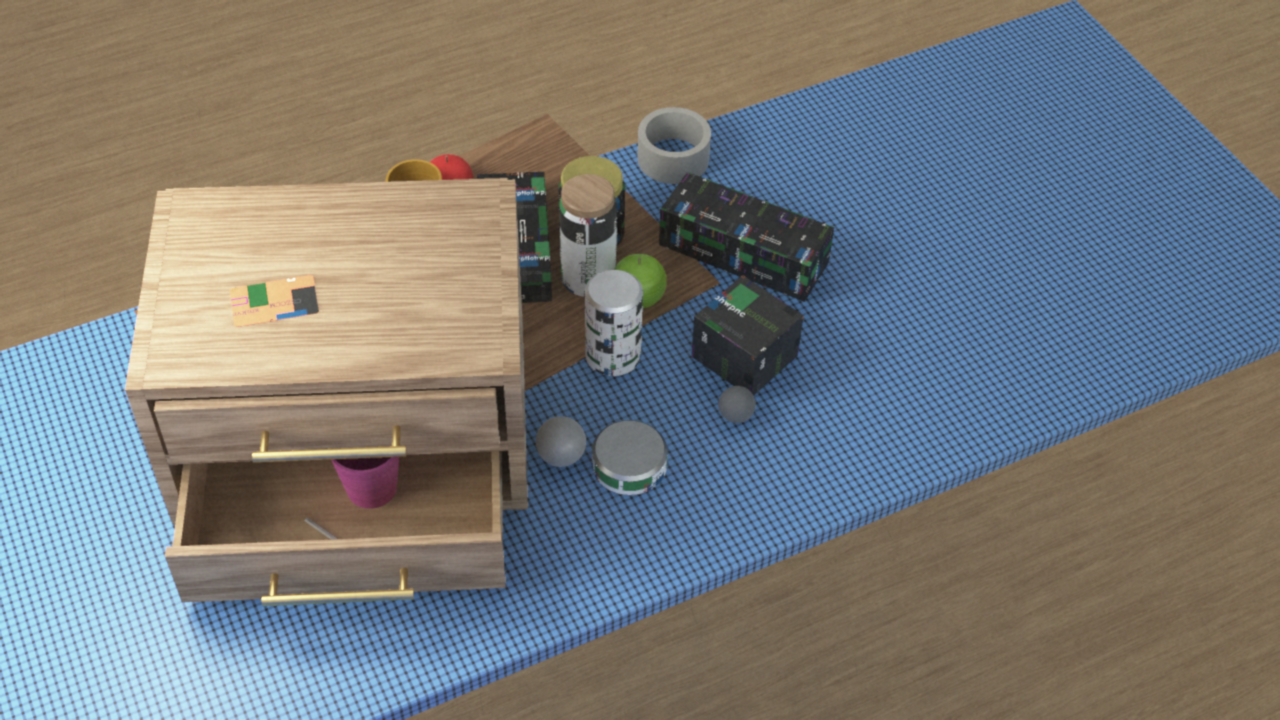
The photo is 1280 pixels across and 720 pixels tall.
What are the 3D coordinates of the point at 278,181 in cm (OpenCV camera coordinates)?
(-74.9, -37.0, 346.2)

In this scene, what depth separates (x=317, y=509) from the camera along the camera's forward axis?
5.993 feet

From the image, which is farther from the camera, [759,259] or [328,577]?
[759,259]

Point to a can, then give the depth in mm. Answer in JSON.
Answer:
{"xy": [629, 457], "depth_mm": 1863}

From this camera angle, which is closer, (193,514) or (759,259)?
(193,514)

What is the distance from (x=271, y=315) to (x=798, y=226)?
0.67 m

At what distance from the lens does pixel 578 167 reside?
205.4cm

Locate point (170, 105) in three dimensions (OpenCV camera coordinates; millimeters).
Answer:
(-1012, -548, 3602)

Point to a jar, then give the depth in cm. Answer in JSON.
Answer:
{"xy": [587, 230], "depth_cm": 195.8}

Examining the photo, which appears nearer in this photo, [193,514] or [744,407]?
[193,514]

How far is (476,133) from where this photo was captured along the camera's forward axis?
3.56m

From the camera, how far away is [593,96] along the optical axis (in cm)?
364.7

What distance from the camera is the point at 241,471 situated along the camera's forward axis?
1.86m

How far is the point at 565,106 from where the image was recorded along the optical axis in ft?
11.89

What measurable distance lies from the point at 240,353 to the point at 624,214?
1.917ft

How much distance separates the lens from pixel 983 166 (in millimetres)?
2219

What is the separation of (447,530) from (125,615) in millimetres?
348

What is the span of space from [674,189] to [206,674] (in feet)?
2.67

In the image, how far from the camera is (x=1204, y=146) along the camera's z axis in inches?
88.67
